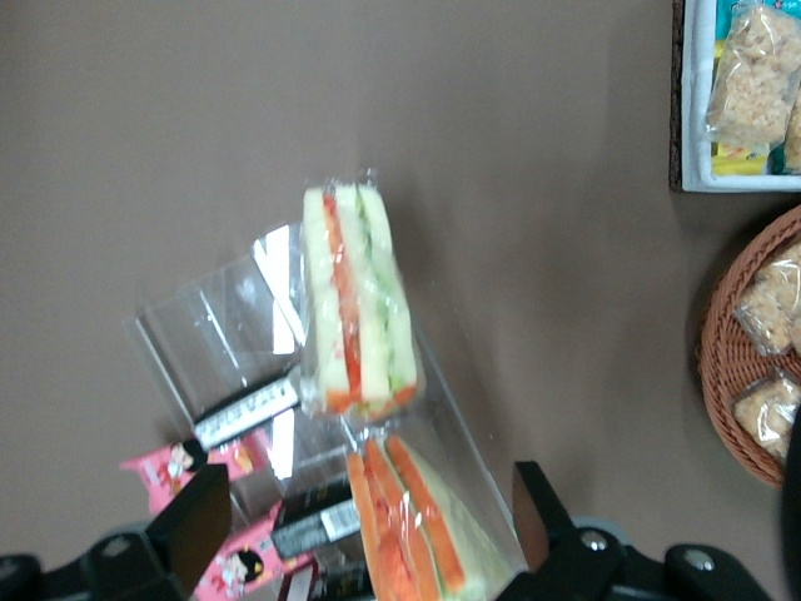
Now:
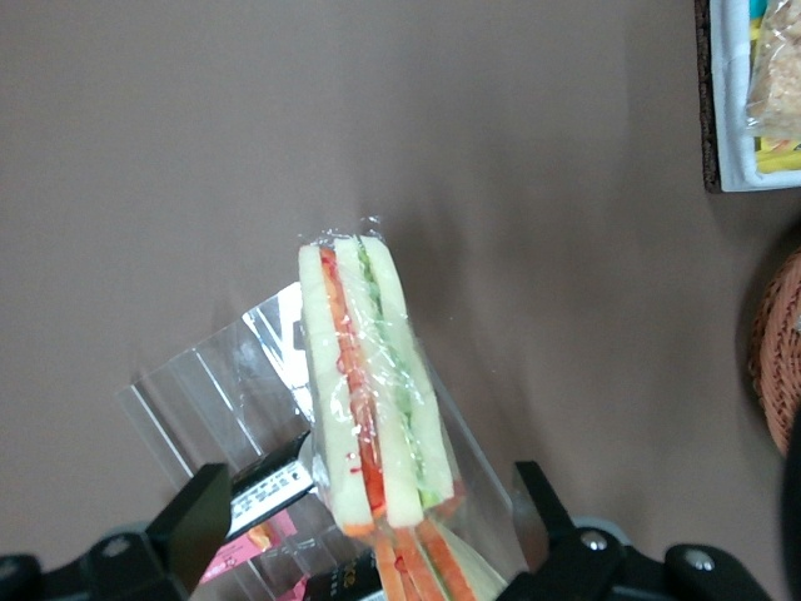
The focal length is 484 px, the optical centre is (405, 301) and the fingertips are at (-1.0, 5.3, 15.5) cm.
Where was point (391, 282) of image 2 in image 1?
[381, 224]
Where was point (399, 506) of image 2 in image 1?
[372, 386]
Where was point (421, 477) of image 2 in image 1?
[391, 366]
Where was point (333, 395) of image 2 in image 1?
[325, 301]
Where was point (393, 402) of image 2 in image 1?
[374, 311]
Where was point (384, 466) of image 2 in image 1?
[363, 357]
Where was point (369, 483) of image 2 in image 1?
[350, 367]
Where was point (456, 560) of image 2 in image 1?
[416, 468]
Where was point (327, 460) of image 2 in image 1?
[316, 356]
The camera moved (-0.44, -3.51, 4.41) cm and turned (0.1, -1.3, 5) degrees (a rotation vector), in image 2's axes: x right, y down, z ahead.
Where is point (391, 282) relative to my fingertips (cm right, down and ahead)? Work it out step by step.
Same point in image 1: (381, 224)
Lens distortion: small
With the camera's turn undone = (381, 224) rotated by (-0.1, 1.3, -5) degrees = (385, 227)
Shift in y = 227 - 282 = -55 px
Pixels from centre = 227 - 301 = -74 px
Depth = (focal length * move down - pixels from centre * move ahead) / shift = (484 * (-3.51) - (-74) * 4.41) / (-55) = (-1698.84 - (-326.34)) / (-55) = -1372.5 / (-55) = 25.0 cm
Right of the camera = (x - centre x) * depth / focal length = (391 - 405) * 25.0 / 484 = -0.7 cm
Down from the camera = (y - centre y) * depth / focal length = (282 - 301) * 25.0 / 484 = -1.0 cm
From the fingertips = (right, down, depth) - fingertips = (-0.7, -1.0, 25.0) - (-1.0, 5.3, 15.5) = (0.3, -6.3, 9.5) cm
Between the fingers? no
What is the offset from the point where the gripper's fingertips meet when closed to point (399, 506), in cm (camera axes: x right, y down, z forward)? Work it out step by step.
Same point in image 1: (372, 386)
Lens distortion: small
With the camera's turn undone = (372, 386) rotated by (-0.1, 1.3, -5) degrees = (391, 389)
Shift in y = 389 - 506 = -117 px
Pixels from centre = 389 - 301 = 88 px
Depth = (focal length * move down - pixels from centre * move ahead) / shift = (484 * (-3.51) - 88 * 4.41) / (-117) = (-1698.84 - 388.08) / (-117) = -2086.92 / (-117) = 17.8 cm
Right of the camera = (x - centre x) * depth / focal length = (399 - 405) * 17.8 / 484 = -0.2 cm
Down from the camera = (y - centre y) * depth / focal length = (506 - 301) * 17.8 / 484 = 7.5 cm
From the fingertips = (right, down, depth) - fingertips = (-0.2, 7.5, 17.8) - (-1.0, 5.3, 15.5) = (0.8, 2.2, 2.3) cm
Between the fingers? no
